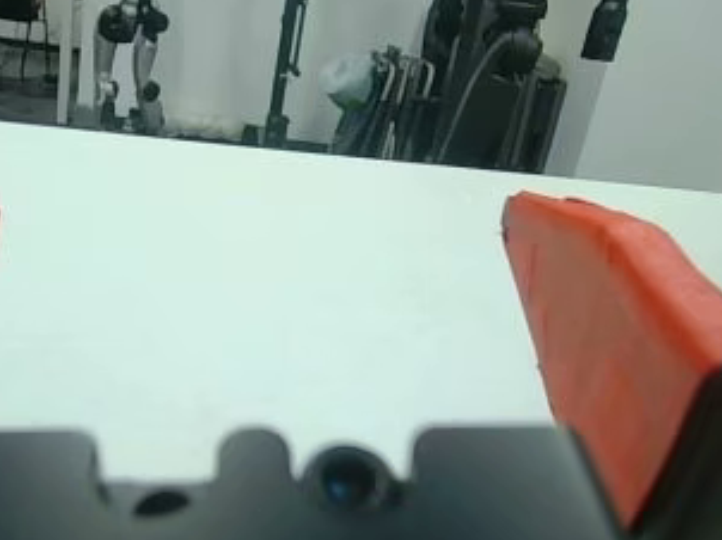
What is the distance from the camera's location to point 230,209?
576 millimetres

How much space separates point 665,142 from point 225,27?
173.7 centimetres

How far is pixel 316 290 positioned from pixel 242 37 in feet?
9.201

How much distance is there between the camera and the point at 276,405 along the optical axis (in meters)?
0.302

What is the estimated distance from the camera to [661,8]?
8.106 feet

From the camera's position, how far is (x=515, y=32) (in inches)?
79.90

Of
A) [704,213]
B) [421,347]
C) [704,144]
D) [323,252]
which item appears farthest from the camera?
[704,144]

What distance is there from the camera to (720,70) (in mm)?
2549

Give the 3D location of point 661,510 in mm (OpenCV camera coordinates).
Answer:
(35, 28, 90)

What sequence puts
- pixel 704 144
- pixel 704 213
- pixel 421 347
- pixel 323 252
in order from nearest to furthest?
pixel 421 347 → pixel 323 252 → pixel 704 213 → pixel 704 144

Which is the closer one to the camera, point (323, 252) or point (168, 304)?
point (168, 304)

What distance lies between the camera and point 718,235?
2.246 feet

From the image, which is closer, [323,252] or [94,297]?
[94,297]

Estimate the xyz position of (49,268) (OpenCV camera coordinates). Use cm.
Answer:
(-18.6, -0.1, 40.8)

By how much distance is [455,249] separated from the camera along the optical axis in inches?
21.70

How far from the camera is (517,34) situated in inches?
78.95

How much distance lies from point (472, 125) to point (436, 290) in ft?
5.633

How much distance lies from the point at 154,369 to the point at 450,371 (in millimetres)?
141

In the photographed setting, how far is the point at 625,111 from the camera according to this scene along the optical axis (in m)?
2.578

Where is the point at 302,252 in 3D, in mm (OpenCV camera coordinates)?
(-41, -13, 499)

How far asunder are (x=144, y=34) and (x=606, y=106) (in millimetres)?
1784

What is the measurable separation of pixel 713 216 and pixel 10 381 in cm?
69.3
